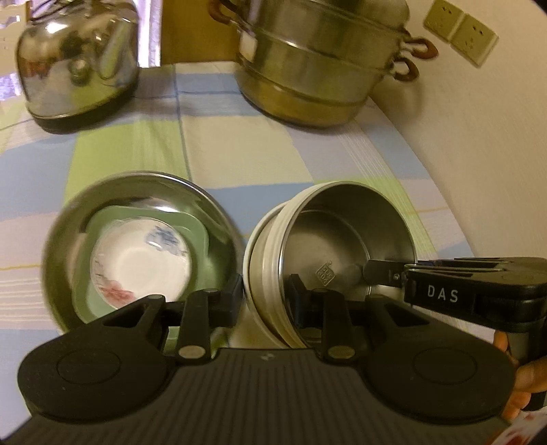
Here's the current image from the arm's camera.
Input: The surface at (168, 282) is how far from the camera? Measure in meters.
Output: Roughly 0.236m from the viewpoint.
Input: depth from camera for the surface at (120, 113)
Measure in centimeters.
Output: 34.9cm.
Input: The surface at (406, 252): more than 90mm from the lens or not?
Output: yep
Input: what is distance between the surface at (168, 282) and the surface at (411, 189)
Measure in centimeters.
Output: Just about 42.2cm.
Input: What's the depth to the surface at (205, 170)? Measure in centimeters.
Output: Roughly 32.8cm from the viewpoint.
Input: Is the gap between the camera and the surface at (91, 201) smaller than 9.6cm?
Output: nope
